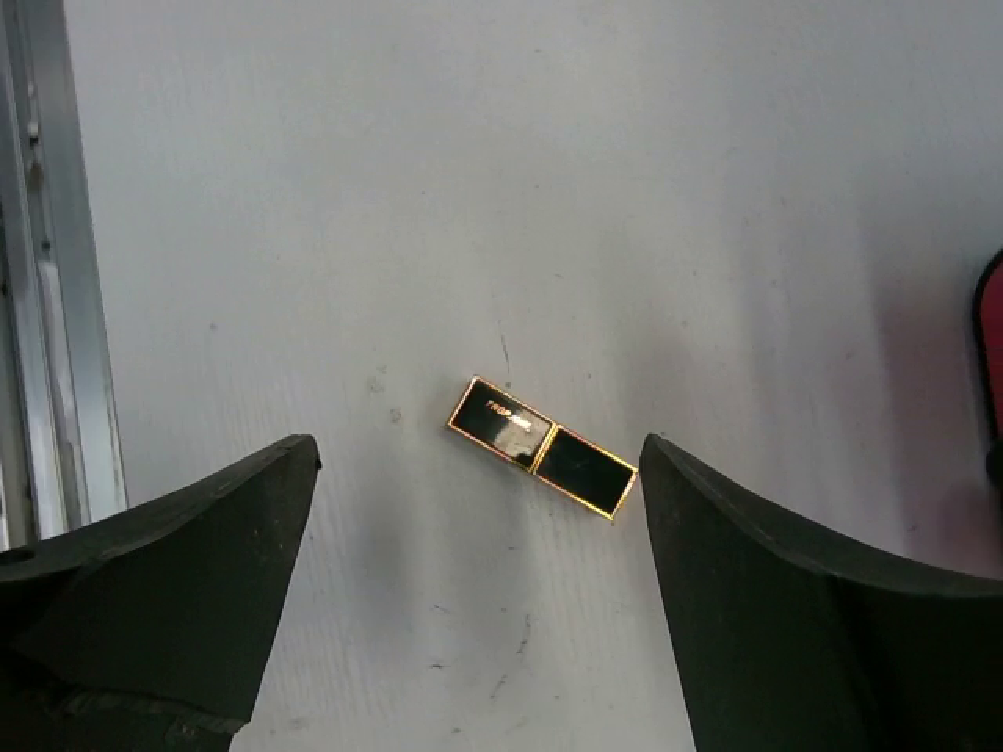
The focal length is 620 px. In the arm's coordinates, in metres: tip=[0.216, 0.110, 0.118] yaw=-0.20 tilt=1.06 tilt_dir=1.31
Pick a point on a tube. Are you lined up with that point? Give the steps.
Tube: at (543, 447)
Going straight down, the gripper lands at: (456, 467)
Gap right in the image ≈ 0.032 m
Gap up in the image ≈ 0.008 m
Image right, in the arm's axes = (cos(yaw), sin(yaw)) = (cos(-0.20), sin(-0.20)) = (0.980, -0.199)
Image up, in the arm's axes = (-sin(yaw), cos(yaw)) = (0.199, 0.980)
Move = gap right · image right + gap up · image up = 0.032 · (0.980, -0.199) + 0.008 · (0.199, 0.980) = (0.033, 0.001) m
Goal = tip + move = (0.216, 0.110) + (0.033, 0.001) = (0.249, 0.111) m
Distance to move = √(0.033² + 0.001²) = 0.033 m
Lined up (within 0.02 m)? 0.033 ≥ 0.02, so no
